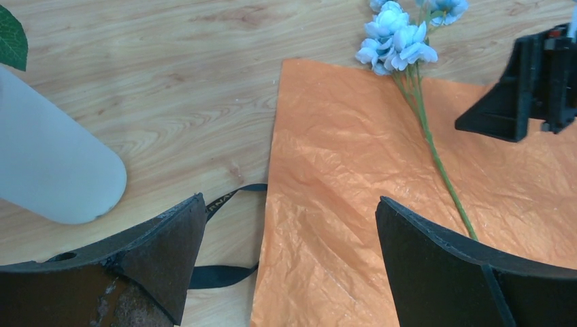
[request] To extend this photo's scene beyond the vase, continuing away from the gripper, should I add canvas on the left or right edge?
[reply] left
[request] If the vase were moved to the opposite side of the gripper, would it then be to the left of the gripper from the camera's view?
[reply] no
